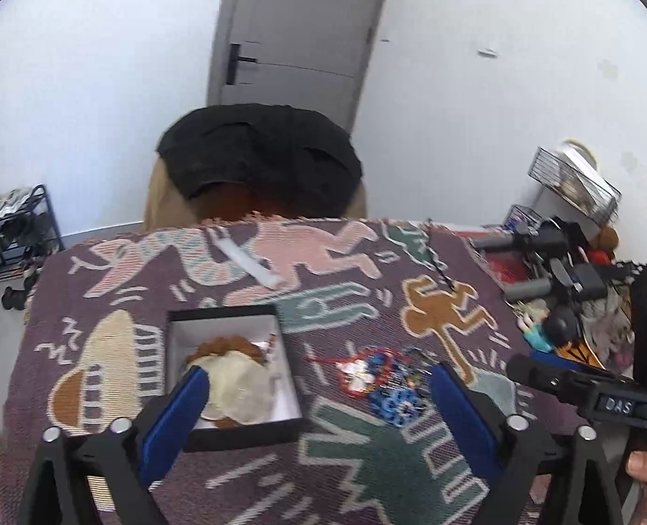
Tell me if the surface at <132, 401> is farther away than the surface at <291, 279>. True or false? Answer: False
What's the length of the vector from the surface at <504, 190> to the surface at <132, 401> (m)? Answer: 1.106
Which of these two is further from the camera: the surface at <252, 467>, the surface at <452, 293>? Answer: surface at <452, 293>
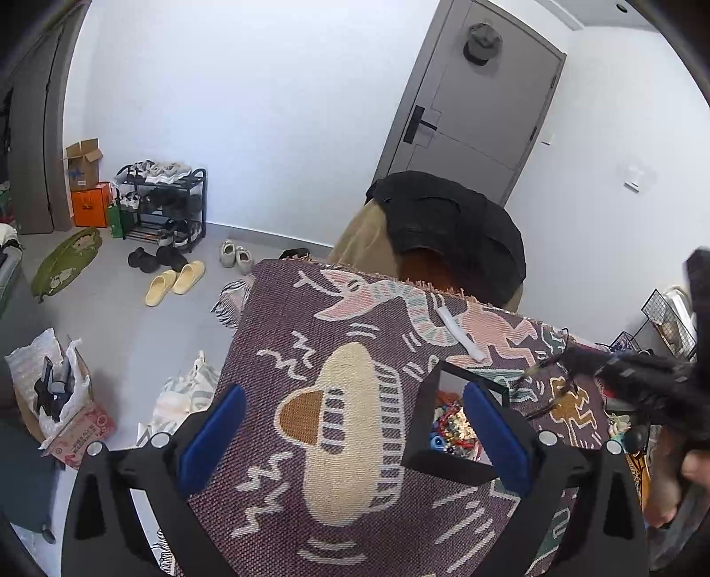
Tell me if the surface at <513, 130> is farther away than the surface at <244, 305>. True or false? Answer: True
What's the length of the vector from the surface at <513, 130> to the surface at <388, 513> (m)? Answer: 1.886
Which of these two is further from the camera: the surface at <289, 174>, the surface at <388, 513>? Answer: surface at <289, 174>
